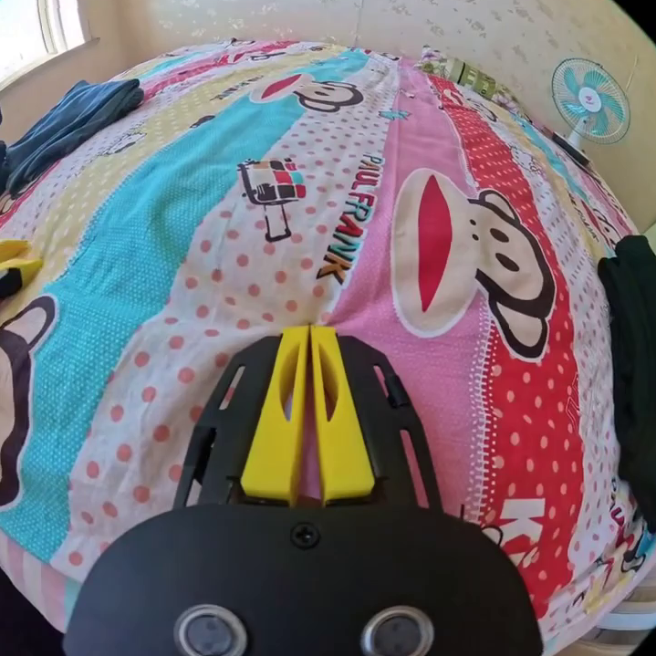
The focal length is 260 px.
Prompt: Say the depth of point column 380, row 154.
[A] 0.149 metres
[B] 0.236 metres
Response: [B] 0.236 metres

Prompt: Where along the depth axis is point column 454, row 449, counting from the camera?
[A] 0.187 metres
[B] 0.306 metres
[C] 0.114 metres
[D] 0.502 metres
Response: [C] 0.114 metres

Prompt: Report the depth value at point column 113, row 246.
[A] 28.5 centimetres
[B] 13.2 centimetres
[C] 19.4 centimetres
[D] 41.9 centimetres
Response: [B] 13.2 centimetres

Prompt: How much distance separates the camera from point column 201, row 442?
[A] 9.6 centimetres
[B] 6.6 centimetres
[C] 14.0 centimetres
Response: [B] 6.6 centimetres

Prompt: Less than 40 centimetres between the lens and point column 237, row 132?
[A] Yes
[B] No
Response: [A] Yes

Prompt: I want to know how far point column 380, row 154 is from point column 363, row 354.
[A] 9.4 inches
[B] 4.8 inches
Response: [A] 9.4 inches

